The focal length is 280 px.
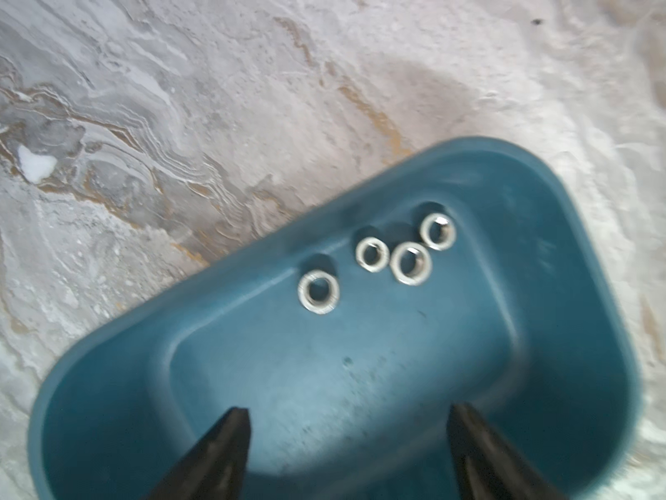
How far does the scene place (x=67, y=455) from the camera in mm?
122

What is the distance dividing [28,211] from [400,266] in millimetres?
223

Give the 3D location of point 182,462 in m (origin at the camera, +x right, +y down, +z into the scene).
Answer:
(-0.038, 0.050, 0.072)

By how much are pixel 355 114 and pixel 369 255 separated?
82 mm

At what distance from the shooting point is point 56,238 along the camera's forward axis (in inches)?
6.91

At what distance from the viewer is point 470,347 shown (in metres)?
0.177

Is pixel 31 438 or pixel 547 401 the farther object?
pixel 547 401

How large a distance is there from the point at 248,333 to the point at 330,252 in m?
0.069

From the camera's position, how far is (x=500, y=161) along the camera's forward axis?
4.68 inches

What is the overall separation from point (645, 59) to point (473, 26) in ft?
0.391

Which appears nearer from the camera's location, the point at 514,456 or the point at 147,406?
the point at 514,456

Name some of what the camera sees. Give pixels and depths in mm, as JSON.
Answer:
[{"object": "storage box", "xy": [562, 303], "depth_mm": 137}]

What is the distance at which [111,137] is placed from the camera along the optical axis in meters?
0.174

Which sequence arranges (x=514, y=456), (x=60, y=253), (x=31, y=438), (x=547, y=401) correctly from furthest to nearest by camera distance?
(x=60, y=253) → (x=547, y=401) → (x=31, y=438) → (x=514, y=456)

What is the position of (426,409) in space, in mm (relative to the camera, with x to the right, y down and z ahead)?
(61, 98, 177)

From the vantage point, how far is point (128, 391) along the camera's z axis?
0.512 ft

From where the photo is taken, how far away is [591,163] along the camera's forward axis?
0.581ft

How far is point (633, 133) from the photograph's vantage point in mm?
177
